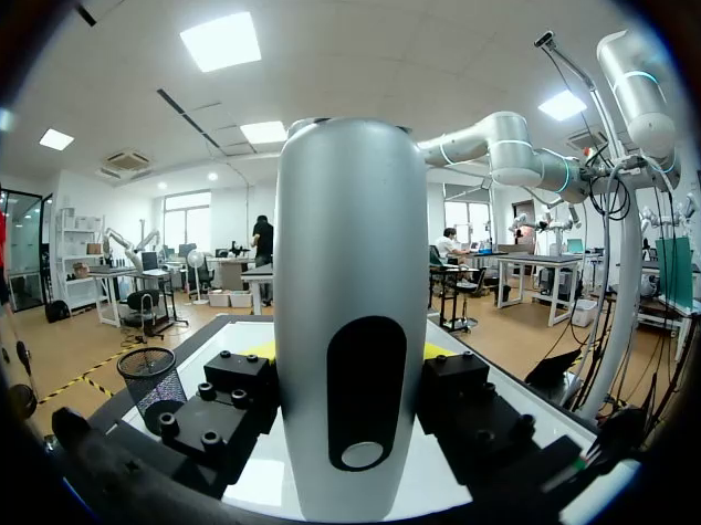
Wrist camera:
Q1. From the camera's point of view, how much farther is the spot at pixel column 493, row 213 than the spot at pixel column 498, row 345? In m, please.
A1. 2.62 meters

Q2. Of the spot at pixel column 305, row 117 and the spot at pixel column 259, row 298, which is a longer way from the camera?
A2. the spot at pixel column 305, row 117

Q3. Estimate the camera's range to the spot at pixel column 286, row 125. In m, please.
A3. 2.69 meters

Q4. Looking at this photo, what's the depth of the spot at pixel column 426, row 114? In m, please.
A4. 2.46 meters

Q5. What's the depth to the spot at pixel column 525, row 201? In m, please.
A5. 4.69 meters

